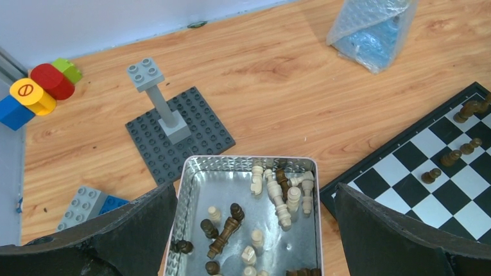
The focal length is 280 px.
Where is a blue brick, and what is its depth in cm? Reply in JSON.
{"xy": [9, 112], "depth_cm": 42.3}
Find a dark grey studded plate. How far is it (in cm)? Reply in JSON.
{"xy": [165, 155], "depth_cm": 40.9}
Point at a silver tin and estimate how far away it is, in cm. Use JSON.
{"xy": [215, 176], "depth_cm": 39.7}
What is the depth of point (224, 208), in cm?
37.9
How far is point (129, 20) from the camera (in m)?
0.502
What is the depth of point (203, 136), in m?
0.421
